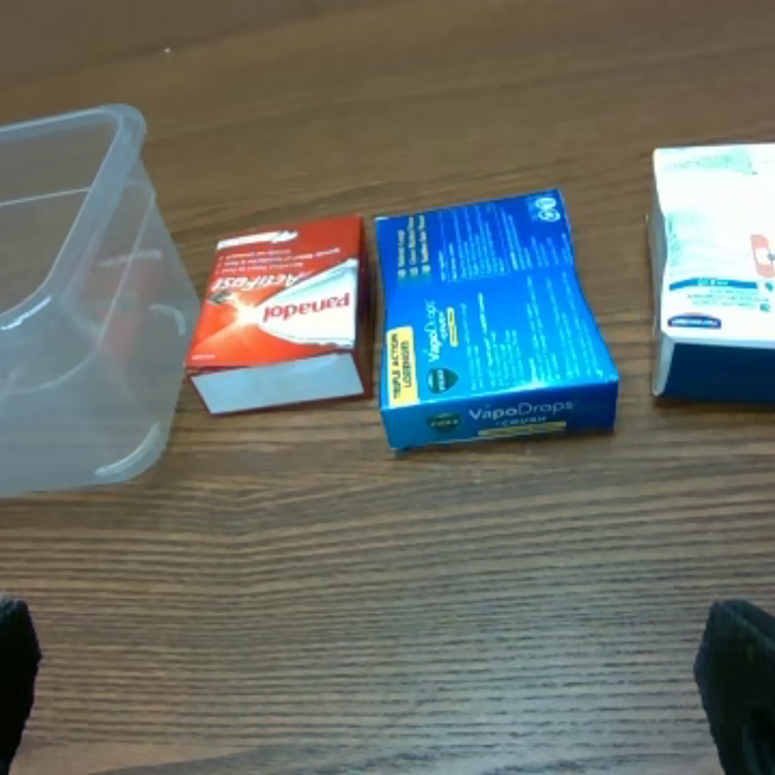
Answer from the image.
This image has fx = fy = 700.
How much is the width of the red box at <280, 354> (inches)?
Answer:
Roughly 2.7 in.
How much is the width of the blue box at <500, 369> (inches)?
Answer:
Roughly 3.0 in.
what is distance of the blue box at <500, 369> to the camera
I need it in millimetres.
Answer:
Roughly 244 mm.
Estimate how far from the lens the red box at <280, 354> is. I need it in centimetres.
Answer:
Roughly 27.5 cm.
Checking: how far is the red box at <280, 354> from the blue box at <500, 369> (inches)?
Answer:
Roughly 3.4 in.
